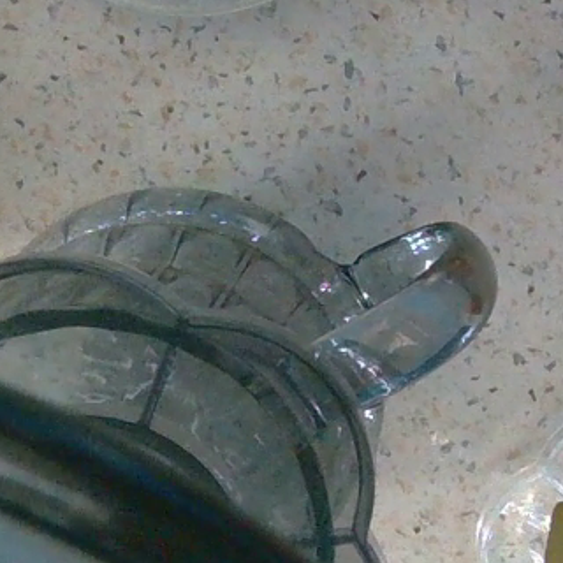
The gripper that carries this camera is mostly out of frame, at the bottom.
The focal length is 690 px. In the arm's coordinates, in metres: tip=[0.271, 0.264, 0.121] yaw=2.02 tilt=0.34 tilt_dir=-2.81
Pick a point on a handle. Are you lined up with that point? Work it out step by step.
Handle: at (428, 282)
Spot straight below the gripper: (326, 507)
Gap right in the image ≈ 0.019 m
Gap up in the image ≈ 0.031 m
Image right, in the arm's axes = (cos(yaw), sin(yaw)) = (cos(2.02), sin(2.02)) = (-0.434, 0.901)
Image up, in the arm's axes = (-sin(yaw), cos(yaw)) = (-0.901, -0.434)
Move = gap right · image right + gap up · image up = 0.019 · (-0.434, 0.901) + 0.031 · (-0.901, -0.434) = (-0.036, 0.004) m
Target = tip + move = (0.271, 0.264) + (-0.036, 0.004) = (0.235, 0.268) m
Length of the move = √((-0.036)² + 0.004²) = 0.036 m
Lined up (within 0.02 m)? 0.036 ≥ 0.02, so no
